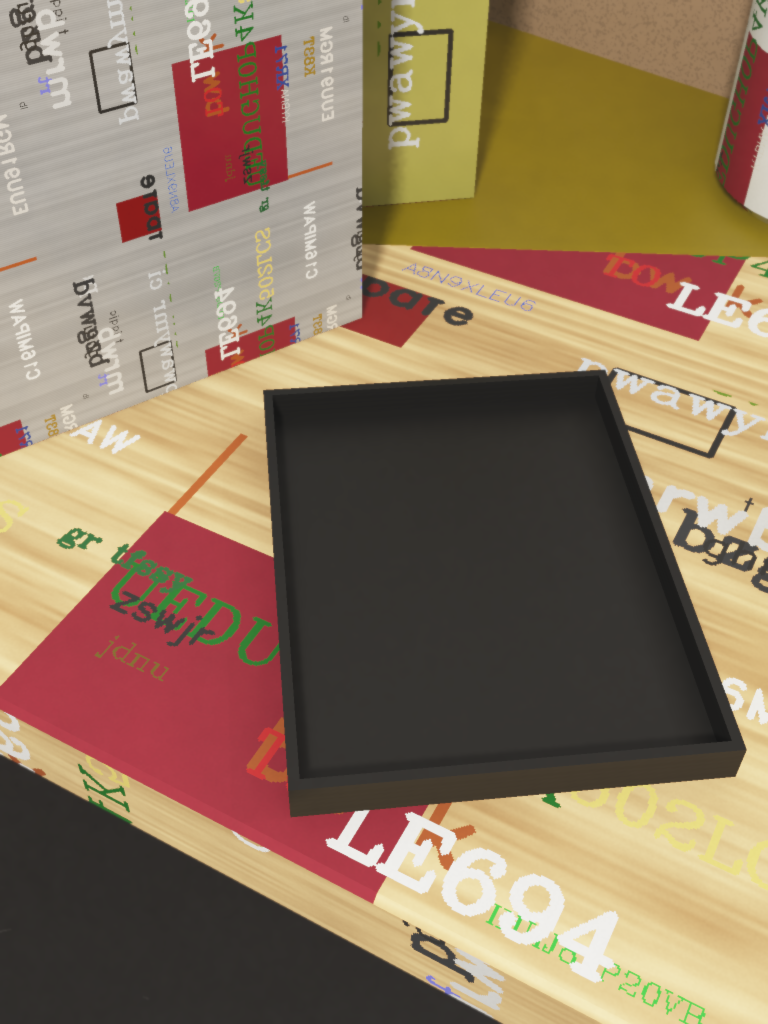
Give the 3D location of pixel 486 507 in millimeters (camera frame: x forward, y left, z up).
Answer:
(349, -30, 1)

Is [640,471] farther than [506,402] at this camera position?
No

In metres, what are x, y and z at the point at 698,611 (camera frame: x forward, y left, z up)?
(0.327, -0.085, -0.027)

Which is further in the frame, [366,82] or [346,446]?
[366,82]

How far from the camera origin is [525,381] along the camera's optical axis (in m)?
0.376

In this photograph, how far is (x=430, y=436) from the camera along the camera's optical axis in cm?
36.9

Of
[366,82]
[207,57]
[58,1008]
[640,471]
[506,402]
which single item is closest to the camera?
[207,57]

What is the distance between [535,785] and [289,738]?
5.9cm

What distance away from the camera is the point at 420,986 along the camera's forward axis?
98.3 centimetres

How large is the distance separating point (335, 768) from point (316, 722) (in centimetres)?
1.4

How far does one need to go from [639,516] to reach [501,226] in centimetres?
15.8

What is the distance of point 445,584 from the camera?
328 millimetres

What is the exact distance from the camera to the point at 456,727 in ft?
0.971

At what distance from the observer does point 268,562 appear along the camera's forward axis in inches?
13.26

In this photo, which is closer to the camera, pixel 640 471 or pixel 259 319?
pixel 640 471

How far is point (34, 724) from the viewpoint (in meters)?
0.300

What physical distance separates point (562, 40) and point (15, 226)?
0.336 metres

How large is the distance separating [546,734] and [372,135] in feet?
0.808

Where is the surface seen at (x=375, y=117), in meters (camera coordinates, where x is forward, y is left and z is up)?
(0.437, 0.003, 0.143)

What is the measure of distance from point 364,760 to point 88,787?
7.5cm

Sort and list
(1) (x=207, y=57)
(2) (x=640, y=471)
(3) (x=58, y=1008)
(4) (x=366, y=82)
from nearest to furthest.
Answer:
(1) (x=207, y=57) < (2) (x=640, y=471) < (4) (x=366, y=82) < (3) (x=58, y=1008)

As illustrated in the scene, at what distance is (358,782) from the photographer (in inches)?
10.82

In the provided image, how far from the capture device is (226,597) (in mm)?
328
